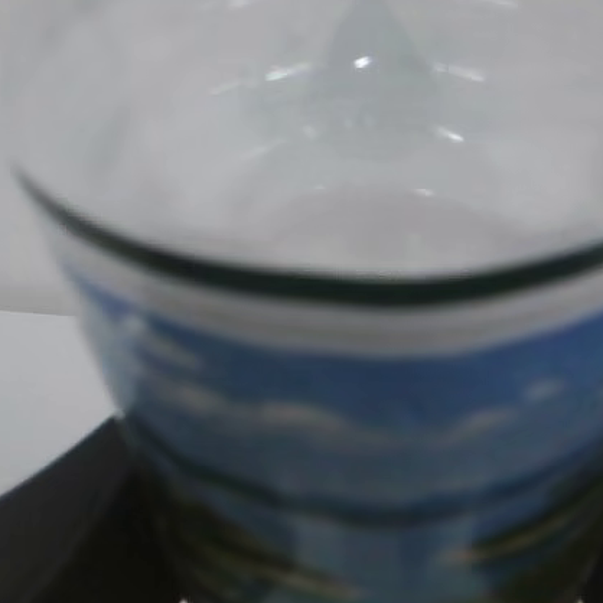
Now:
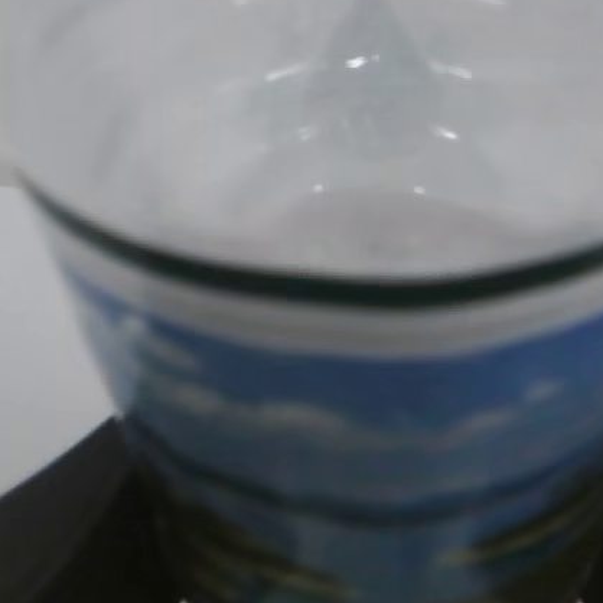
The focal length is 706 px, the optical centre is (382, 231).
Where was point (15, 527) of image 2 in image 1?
on the gripper
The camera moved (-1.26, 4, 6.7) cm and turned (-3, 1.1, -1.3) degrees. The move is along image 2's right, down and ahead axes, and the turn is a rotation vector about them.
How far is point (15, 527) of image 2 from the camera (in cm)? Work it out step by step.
In image 1: it moves with the camera, so can't triangulate
Estimated depth ≈ 6.9 cm
